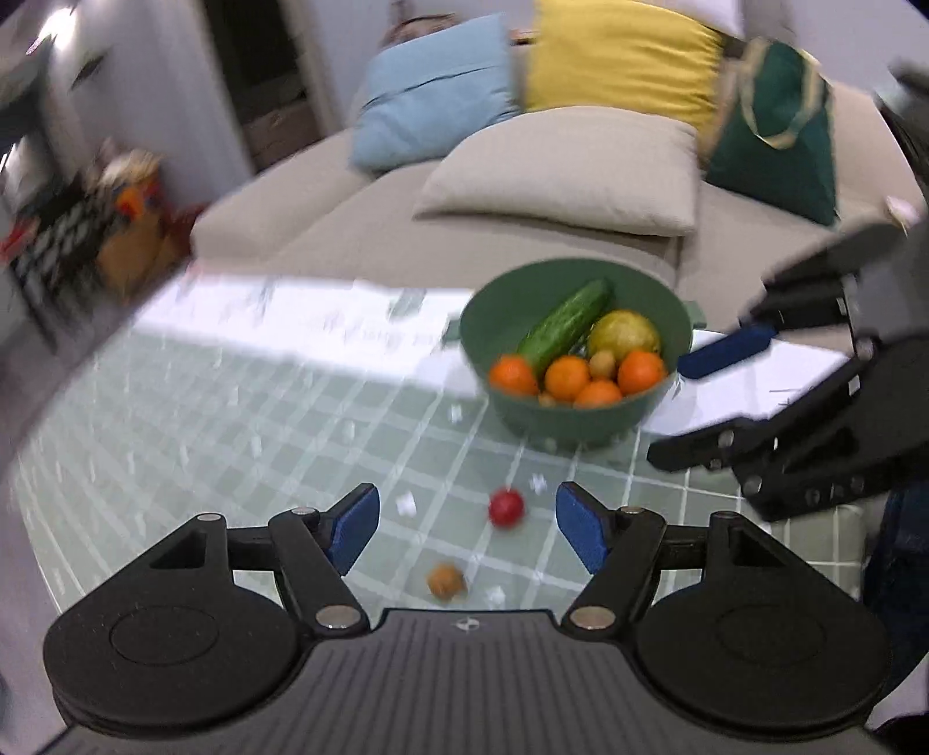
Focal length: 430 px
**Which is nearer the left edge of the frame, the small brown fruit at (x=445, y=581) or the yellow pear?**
the small brown fruit

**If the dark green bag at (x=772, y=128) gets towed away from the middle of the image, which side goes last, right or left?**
left

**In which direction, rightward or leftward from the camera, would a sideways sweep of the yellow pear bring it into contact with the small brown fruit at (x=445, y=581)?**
leftward

